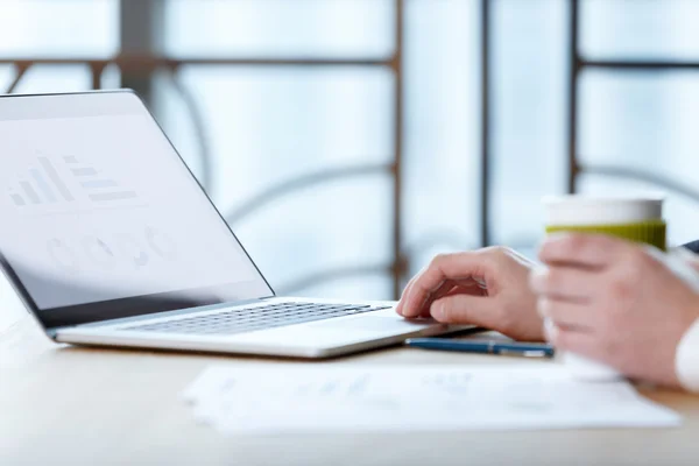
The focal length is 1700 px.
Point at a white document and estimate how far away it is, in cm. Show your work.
Position in the image: (414, 400)
Edge pixels: (183, 396), (679, 417)
Size in pixels = sqrt((679 - 183)^2 + (417 - 396)^2) = 496 px
True size ≈ 30.7 cm
Depth = focal length * true size / size in pixels = 1700 * 30.7 / 496 = 105.2 cm
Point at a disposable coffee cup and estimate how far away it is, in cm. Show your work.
Position in the image: (606, 223)
Edge pixels: (585, 379), (615, 197)
Size in pixels = sqrt((615 - 585)^2 + (379 - 197)^2) = 184 px
True size ≈ 11.8 cm
Depth = focal length * true size / size in pixels = 1700 * 11.8 / 184 = 109.0 cm
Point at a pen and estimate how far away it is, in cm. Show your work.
Position in the image: (484, 347)
Edge pixels: (406, 341), (553, 352)
Size in pixels = sqrt((553 - 406)^2 + (352 - 341)^2) = 147 px
True size ≈ 10.7 cm
Depth = focal length * true size / size in pixels = 1700 * 10.7 / 147 = 123.7 cm
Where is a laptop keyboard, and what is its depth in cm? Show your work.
Position in the image: (254, 319)
Edge pixels: (121, 329), (387, 308)
Size in pixels = sqrt((387 - 121)^2 + (329 - 308)^2) = 267 px
True size ≈ 21.1 cm
Depth = focal length * true size / size in pixels = 1700 * 21.1 / 267 = 134.3 cm
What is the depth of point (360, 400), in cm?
104.8
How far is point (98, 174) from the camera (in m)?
1.43
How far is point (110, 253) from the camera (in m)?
1.39
